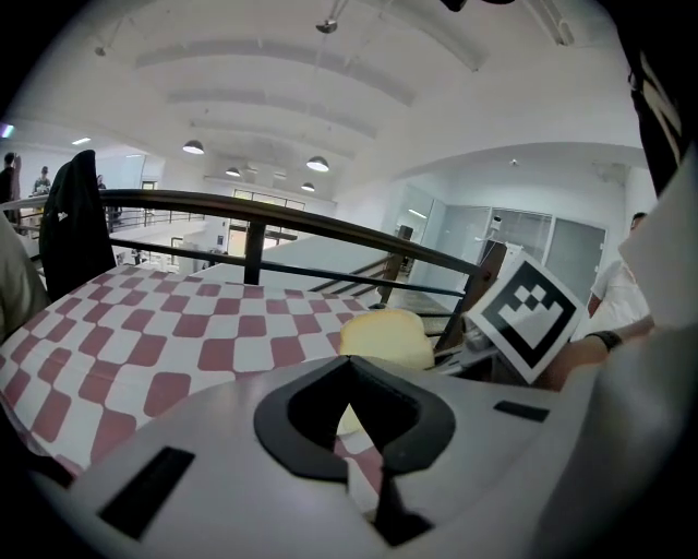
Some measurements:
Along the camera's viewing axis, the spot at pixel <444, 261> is 89.7 cm out.
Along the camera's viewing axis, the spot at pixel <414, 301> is 347.6 cm out.
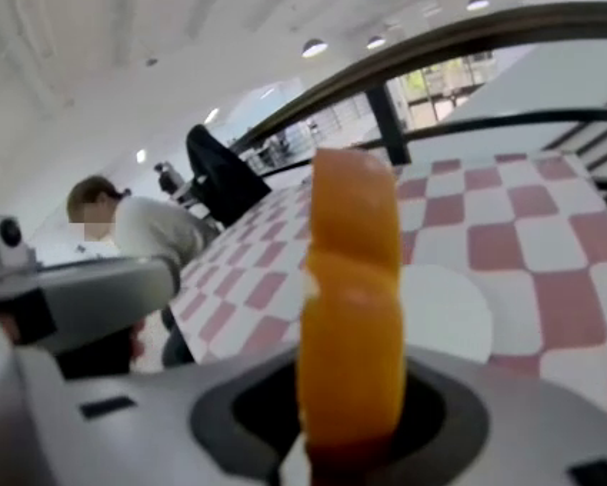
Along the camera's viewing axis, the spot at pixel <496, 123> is 33.3 cm out.
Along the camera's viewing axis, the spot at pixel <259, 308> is 34.9 cm out.
